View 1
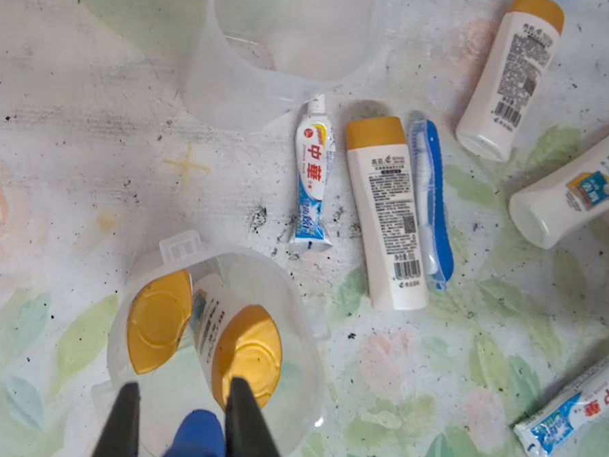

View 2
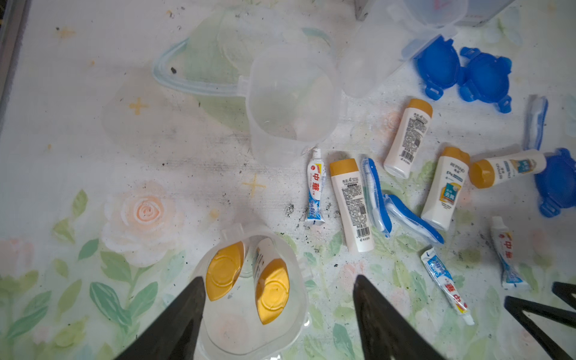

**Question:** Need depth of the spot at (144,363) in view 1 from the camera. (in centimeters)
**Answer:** 17.5 cm

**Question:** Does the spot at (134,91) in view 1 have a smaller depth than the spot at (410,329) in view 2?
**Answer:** No

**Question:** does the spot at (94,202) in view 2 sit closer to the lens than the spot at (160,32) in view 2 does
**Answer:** Yes

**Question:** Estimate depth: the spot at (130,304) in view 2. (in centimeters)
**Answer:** 24.0 cm

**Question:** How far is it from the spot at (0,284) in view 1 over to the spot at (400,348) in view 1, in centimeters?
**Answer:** 26.7 cm

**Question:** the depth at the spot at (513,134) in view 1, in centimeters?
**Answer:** 35.3 cm

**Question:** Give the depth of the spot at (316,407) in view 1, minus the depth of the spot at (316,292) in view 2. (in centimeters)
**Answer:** 5.4 cm

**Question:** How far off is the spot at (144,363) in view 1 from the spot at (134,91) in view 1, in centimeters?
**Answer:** 18.1 cm

